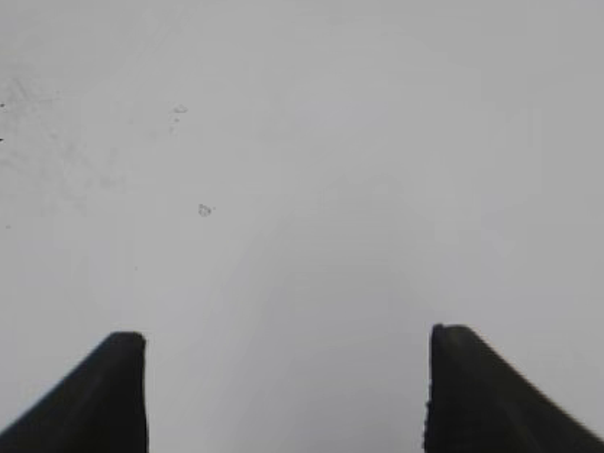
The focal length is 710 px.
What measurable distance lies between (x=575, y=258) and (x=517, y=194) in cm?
5.2

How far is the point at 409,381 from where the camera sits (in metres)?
0.356

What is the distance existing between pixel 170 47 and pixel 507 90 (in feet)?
0.765

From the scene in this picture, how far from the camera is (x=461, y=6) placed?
54.3 cm

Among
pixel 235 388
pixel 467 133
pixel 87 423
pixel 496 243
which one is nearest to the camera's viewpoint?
pixel 87 423

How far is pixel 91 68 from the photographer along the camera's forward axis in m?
0.470

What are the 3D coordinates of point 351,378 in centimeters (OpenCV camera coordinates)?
(2.5, 7.6, 35.4)

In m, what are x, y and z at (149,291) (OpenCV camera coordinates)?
(-0.080, 0.034, 0.373)

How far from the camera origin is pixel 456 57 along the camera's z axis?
0.507 meters

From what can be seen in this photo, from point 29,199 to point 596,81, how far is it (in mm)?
383

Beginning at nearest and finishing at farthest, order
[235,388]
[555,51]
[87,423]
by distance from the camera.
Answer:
[87,423], [235,388], [555,51]

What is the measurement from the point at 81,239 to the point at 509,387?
12.97 inches

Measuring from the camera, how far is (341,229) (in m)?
0.409

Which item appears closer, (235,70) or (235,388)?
(235,388)

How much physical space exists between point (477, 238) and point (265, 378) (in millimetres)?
152

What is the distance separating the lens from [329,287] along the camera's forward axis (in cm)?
38.5

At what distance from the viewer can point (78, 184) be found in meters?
0.412

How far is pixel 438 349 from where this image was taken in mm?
111

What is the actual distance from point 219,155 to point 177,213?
0.166 feet

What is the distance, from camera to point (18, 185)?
40.7 cm

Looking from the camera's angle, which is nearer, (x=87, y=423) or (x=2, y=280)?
(x=87, y=423)

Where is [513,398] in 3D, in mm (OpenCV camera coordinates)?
(28, 22, 93)
